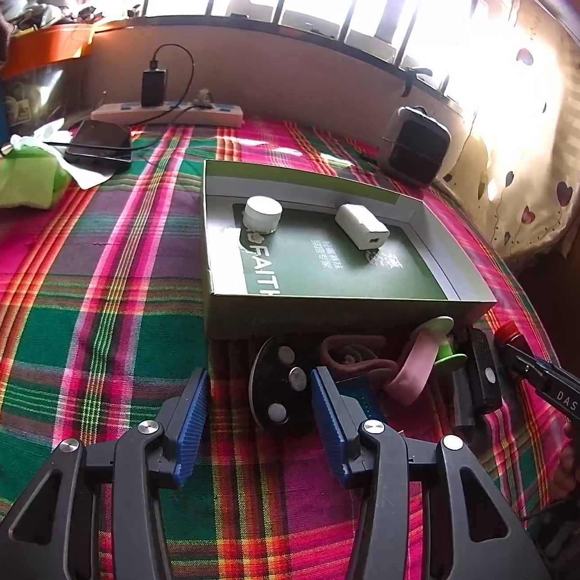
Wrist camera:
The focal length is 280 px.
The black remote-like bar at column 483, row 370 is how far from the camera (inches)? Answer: 5.5in
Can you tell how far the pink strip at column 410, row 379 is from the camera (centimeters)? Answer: 12.5cm
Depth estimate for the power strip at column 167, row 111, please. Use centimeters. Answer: 33.3cm
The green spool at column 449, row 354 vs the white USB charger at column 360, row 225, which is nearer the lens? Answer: the green spool
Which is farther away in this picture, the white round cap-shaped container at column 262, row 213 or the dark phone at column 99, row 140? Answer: the dark phone
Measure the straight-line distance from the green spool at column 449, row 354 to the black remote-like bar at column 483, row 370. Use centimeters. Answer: 4.3cm
